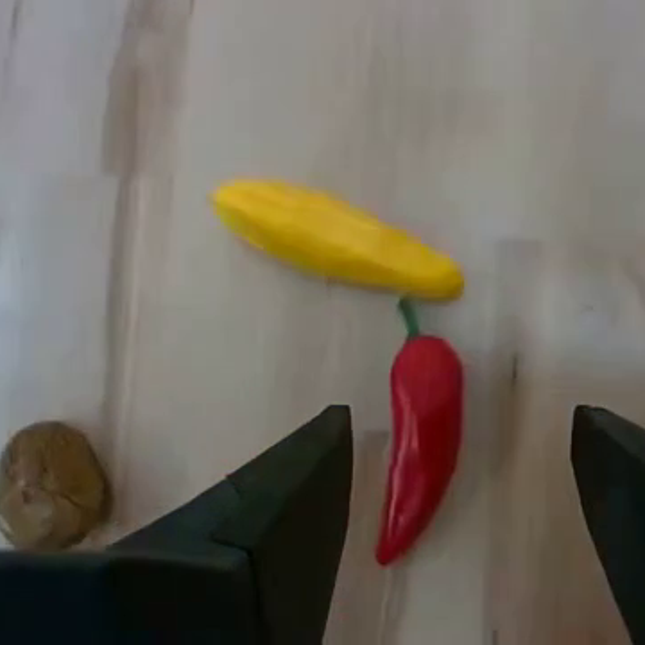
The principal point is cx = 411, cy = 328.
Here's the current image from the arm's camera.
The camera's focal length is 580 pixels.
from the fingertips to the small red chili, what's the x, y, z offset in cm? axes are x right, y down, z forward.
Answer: [-0.6, -1.0, 2.0]
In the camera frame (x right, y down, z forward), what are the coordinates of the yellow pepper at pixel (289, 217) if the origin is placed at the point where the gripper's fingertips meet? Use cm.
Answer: [-3.8, -4.4, 2.3]
